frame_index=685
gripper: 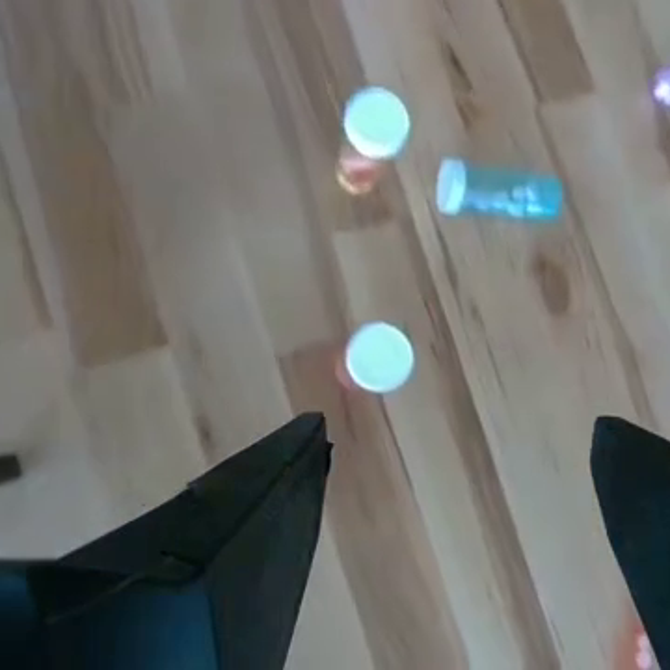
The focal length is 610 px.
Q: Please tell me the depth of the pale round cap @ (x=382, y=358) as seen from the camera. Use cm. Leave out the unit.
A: 23.9
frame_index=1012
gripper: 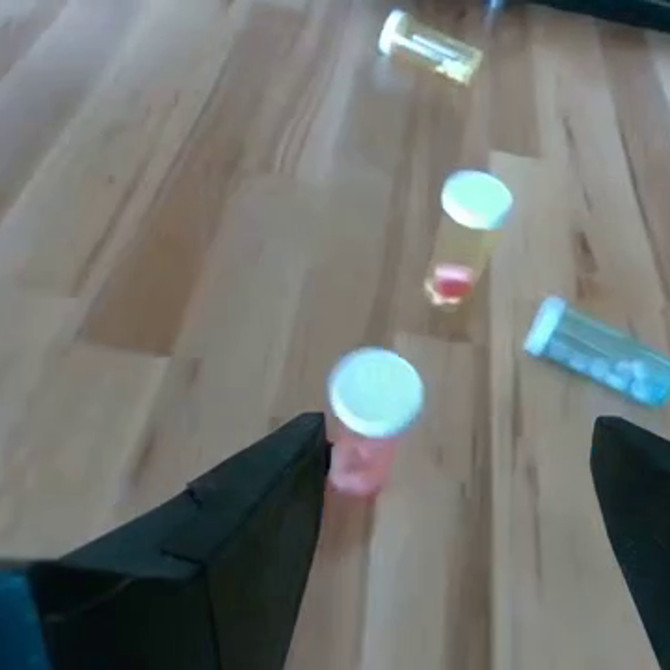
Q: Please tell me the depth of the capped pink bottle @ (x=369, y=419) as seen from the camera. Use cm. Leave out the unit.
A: 17.1
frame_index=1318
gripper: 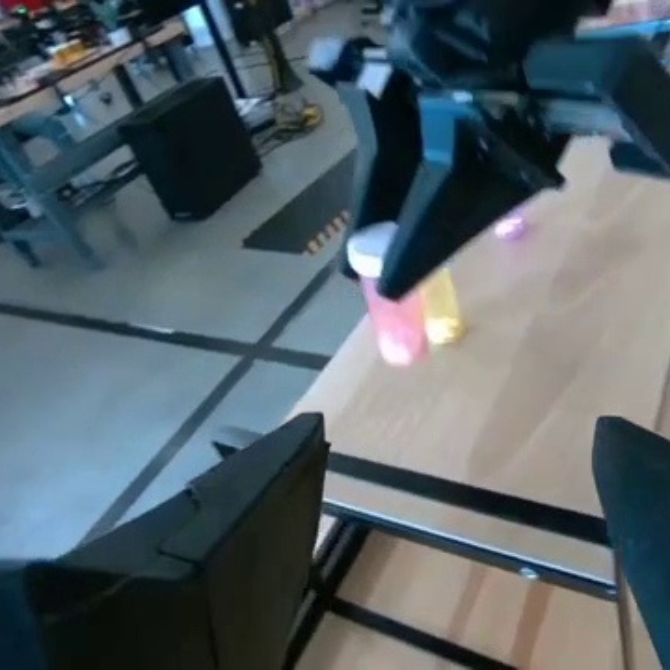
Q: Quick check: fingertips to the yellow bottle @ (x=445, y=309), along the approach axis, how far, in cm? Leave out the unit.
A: 24.5
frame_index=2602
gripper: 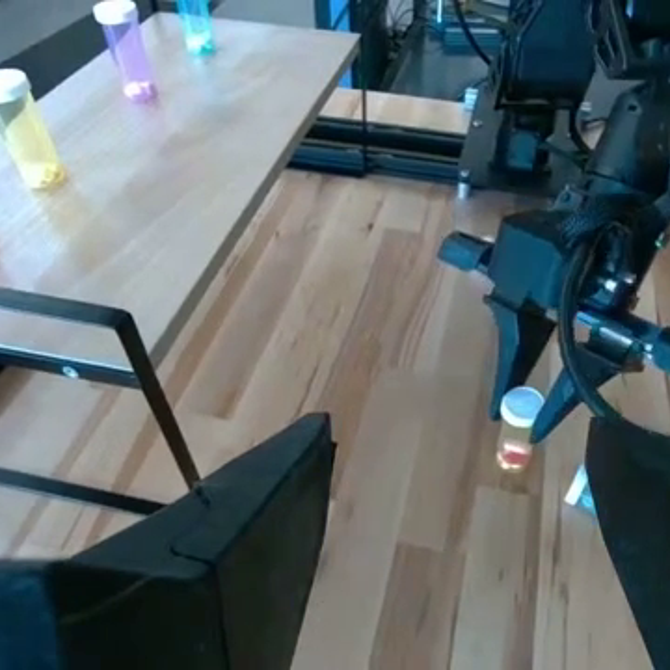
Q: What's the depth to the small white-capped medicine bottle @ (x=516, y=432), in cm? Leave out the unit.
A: 38.5
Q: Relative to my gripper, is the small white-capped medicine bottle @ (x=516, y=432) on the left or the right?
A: right
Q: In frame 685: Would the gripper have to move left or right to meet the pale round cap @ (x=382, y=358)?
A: left
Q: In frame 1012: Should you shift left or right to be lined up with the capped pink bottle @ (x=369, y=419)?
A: left
